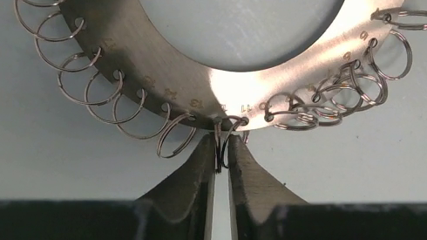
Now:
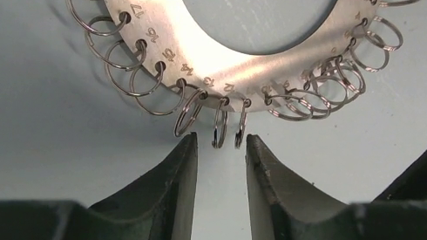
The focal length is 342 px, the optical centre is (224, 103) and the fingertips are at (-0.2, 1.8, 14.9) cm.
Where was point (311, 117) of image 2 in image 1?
[318, 124]
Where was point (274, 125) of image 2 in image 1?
[278, 138]
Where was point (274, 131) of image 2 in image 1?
[279, 145]
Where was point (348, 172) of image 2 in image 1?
[378, 183]
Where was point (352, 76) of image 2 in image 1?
[371, 84]
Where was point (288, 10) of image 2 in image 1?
[282, 19]
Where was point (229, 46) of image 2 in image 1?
[214, 66]
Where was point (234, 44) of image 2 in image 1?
[220, 63]
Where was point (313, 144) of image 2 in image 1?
[329, 156]
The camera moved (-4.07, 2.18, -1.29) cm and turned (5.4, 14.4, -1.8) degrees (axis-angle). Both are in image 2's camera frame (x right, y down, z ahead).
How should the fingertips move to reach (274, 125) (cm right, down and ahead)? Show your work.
Same point in image 1: (278, 138)
Lens distortion: small
Without the rotation = (278, 138) rotated by (-5.4, -14.4, 1.8) degrees = (190, 171)
Parallax in x = 190 - 274 = -84 px
Pixels from centre = 190 - 224 = -34 px
Depth = (focal length * move right - pixels from centre * move ahead) / parallax = (342 * (-4.07) - (-34) * (-1.29)) / (-84) = (-1391.94 - 43.86) / (-84) = -1435.8 / (-84) = 17.1 cm
Right of the camera = (x - centre x) * depth / focal length = (274 - 224) * 17.1 / 342 = 2.5 cm
Down from the camera = (y - centre y) * depth / focal length = (125 - 103) * 17.1 / 342 = 1.1 cm
Offset = (right, down, depth) - fingertips = (2.5, 1.1, 17.1) - (-0.2, 1.8, 14.9) = (2.7, -0.7, 2.2) cm
Is that point where the fingertips would close? no
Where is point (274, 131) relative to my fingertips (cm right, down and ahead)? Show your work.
Same point in image 1: (279, 145)
Lens distortion: small
Without the rotation = (279, 145) rotated by (-5.4, -14.4, 1.8) degrees = (191, 178)
Parallax in x = 191 - 274 = -83 px
Pixels from centre = 191 - 224 = -33 px
Depth = (focal length * move right - pixels from centre * move ahead) / parallax = (342 * (-4.07) - (-33) * (-1.29)) / (-83) = (-1391.94 - 42.57) / (-83) = -1434.51 / (-83) = 17.3 cm
Right of the camera = (x - centre x) * depth / focal length = (274 - 224) * 17.3 / 342 = 2.5 cm
Down from the camera = (y - centre y) * depth / focal length = (131 - 103) * 17.3 / 342 = 1.4 cm
Offset = (right, down, depth) - fingertips = (2.5, 1.4, 17.3) - (-0.2, 1.8, 14.9) = (2.7, -0.4, 2.4) cm
Is that point where the fingertips would close? no
